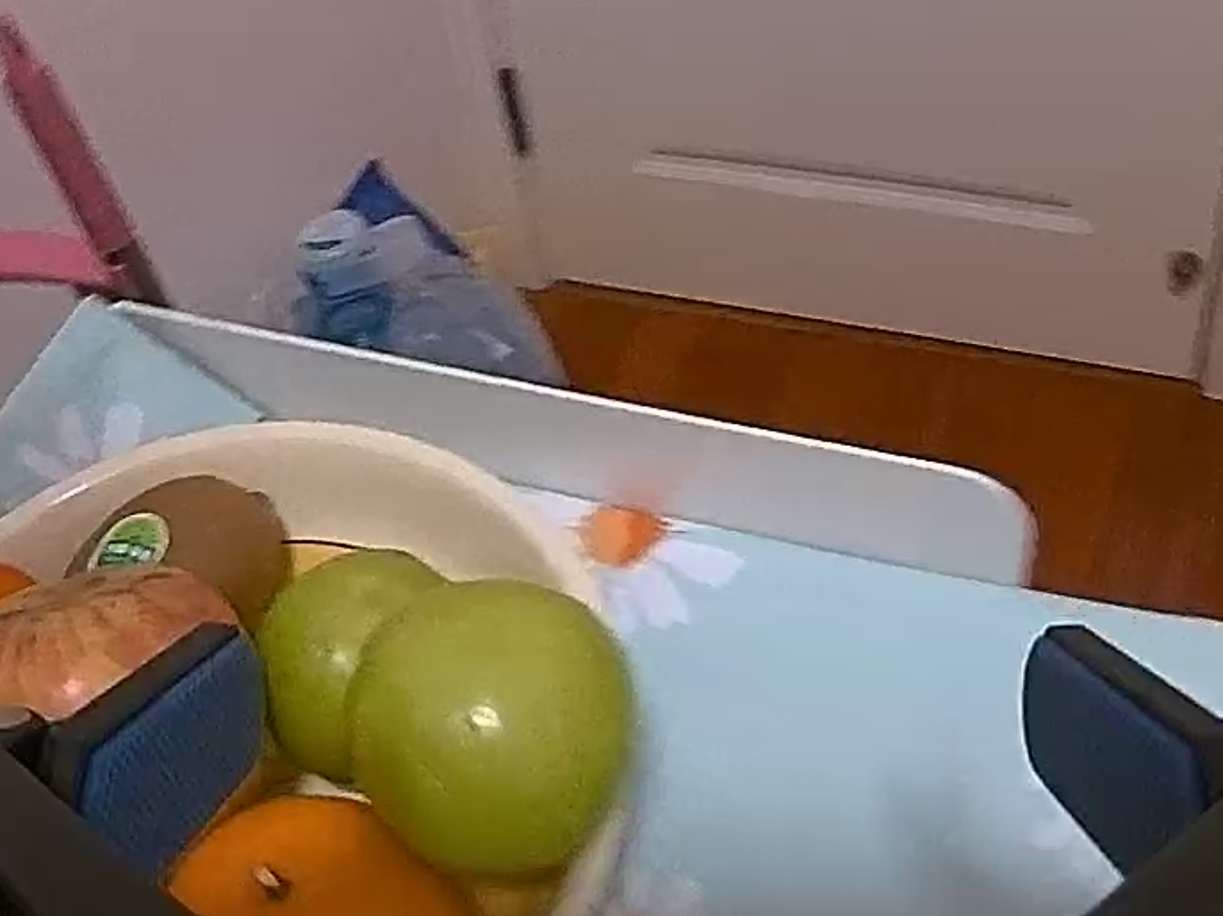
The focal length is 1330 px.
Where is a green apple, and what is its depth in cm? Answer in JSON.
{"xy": [491, 708], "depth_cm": 22.6}
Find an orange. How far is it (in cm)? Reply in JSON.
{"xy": [303, 884], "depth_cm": 22.2}
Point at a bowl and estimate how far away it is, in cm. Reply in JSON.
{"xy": [343, 482], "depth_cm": 34.0}
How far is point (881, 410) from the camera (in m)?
1.41
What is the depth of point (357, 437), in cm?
33.8
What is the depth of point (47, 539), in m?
0.33
